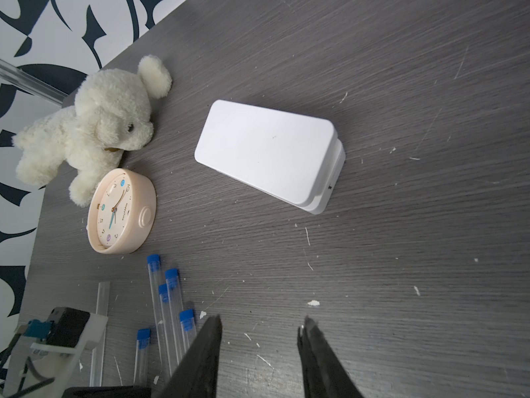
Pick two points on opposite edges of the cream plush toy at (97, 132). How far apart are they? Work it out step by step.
True size ≈ 27.3 cm
Opposite edges: (33, 184), (169, 75)
Apparent size = √((169 − 33)² + (184 − 75)²) = 174 px
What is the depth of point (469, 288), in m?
0.153
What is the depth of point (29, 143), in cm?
35.4
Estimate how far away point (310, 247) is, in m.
0.215
